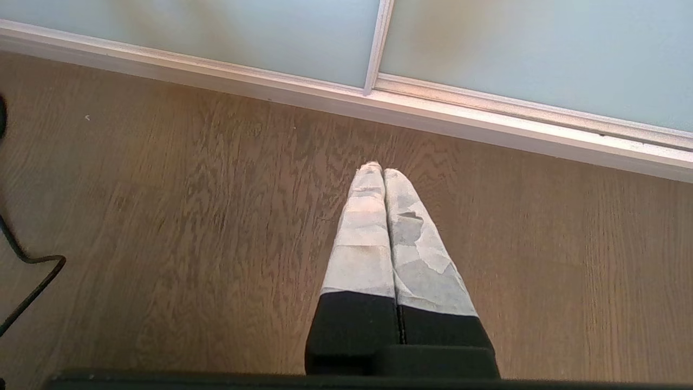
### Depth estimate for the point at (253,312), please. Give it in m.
About 0.640 meters.

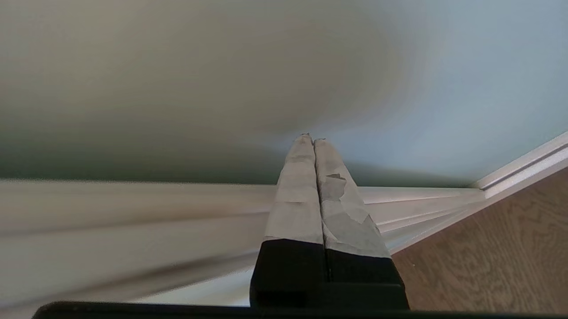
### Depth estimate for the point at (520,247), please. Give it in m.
About 0.661 meters.

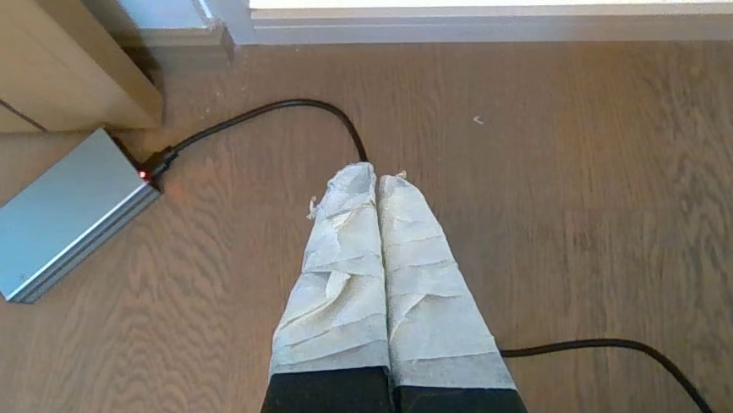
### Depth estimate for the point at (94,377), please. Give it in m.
About 0.653 meters.

